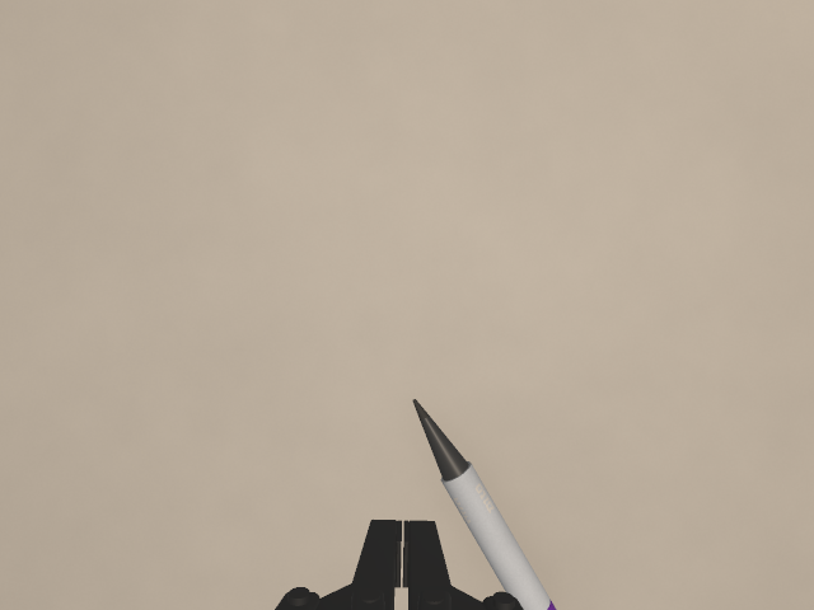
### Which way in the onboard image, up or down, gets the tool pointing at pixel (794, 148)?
Up

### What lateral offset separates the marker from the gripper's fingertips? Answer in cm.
Right by 3.0 centimeters

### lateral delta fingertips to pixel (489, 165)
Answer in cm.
Right by 3.4 centimeters

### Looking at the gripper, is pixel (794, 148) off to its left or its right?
Right

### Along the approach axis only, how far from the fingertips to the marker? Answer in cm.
3.7 centimeters

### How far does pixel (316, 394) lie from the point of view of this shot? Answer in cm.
20.6 centimeters

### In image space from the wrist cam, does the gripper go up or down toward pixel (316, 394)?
Up

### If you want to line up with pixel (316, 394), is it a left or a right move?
Left

